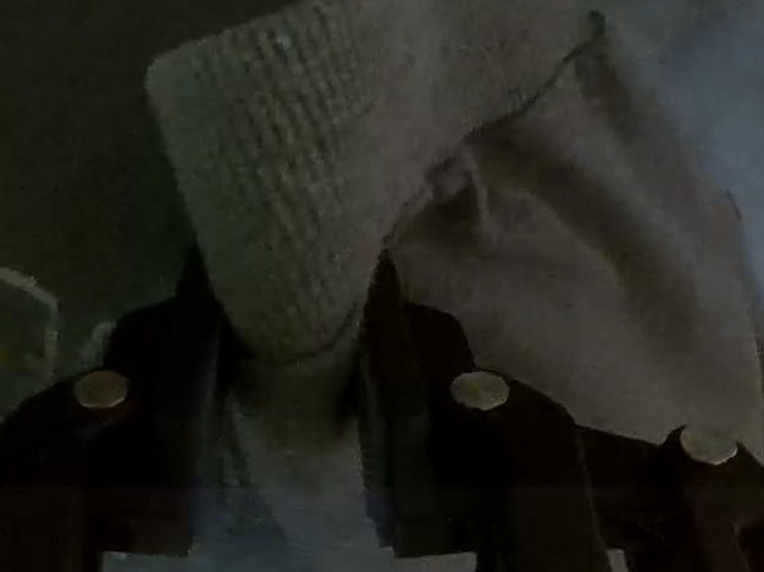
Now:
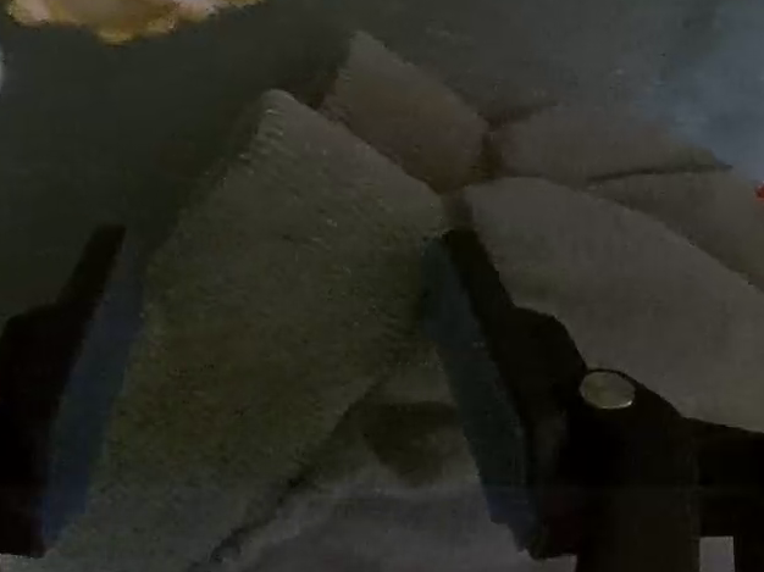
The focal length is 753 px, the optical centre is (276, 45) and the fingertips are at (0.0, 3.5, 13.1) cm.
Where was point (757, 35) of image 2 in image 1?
[717, 84]
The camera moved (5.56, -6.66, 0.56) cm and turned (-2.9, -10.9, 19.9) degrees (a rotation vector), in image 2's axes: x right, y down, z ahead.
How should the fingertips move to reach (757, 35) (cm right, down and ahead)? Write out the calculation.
Match in image 1: (717, 84)
Lens distortion: too large to triangulate
Estimated depth ~ 23.4 cm
Right of the camera ~ 17.5 cm
Down from the camera ~ -0.4 cm
From the fingertips = (right, down, depth) - fingertips = (17.5, -0.4, 23.4) - (0.0, 3.5, 13.1) = (17.5, -3.9, 10.3) cm
Between the fingers? no
